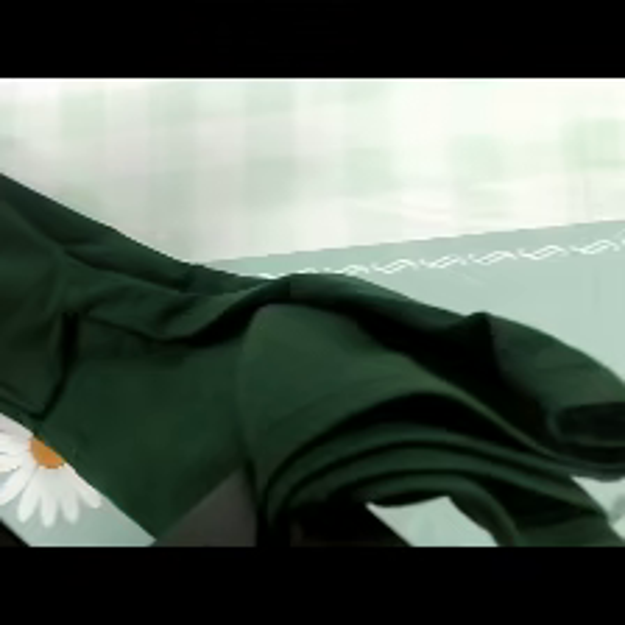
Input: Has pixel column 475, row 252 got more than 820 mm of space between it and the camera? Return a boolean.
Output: False
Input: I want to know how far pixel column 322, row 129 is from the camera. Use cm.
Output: Around 49.9 cm.
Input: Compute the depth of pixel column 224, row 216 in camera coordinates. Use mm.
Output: Around 497 mm.
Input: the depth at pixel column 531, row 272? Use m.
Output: Around 0.457 m.
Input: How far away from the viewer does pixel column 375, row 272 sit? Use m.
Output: Around 0.473 m.
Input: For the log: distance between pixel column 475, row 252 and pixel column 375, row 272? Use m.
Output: Around 0.073 m.
